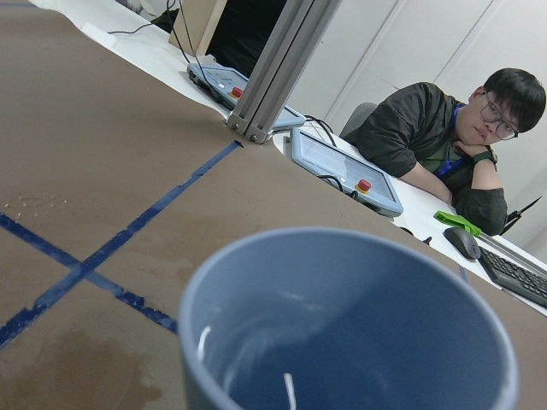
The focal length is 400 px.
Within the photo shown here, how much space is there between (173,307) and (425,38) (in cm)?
231.5

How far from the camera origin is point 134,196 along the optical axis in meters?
0.371

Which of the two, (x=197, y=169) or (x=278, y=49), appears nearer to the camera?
(x=197, y=169)

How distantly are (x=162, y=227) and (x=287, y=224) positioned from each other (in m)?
0.164

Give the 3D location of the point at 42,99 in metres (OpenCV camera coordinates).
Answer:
(-0.251, -0.113, 0.426)

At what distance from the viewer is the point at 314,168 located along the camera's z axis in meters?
0.866

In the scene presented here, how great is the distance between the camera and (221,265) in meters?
0.186

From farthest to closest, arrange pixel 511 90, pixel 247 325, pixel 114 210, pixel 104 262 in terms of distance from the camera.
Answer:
pixel 511 90
pixel 114 210
pixel 104 262
pixel 247 325

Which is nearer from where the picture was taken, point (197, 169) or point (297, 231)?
point (297, 231)

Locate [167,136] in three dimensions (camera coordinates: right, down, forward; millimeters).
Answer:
(-135, -85, 496)

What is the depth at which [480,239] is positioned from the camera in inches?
45.45

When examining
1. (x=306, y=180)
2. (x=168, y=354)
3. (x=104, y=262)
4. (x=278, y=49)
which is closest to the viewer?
(x=168, y=354)

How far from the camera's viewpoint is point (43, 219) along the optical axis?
29.7 centimetres

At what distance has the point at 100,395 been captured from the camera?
0.719ft

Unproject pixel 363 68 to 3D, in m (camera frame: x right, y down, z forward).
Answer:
(0.523, -0.793, 2.321)

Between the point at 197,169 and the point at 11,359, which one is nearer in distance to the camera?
the point at 11,359

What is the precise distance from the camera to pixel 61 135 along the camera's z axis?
0.392 meters

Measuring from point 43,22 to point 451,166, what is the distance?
117.6 centimetres

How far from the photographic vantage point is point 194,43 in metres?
1.184

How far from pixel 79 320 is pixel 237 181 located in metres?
0.276

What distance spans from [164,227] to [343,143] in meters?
0.965

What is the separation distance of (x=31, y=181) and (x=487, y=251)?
105.9 centimetres

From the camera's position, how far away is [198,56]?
1213 mm
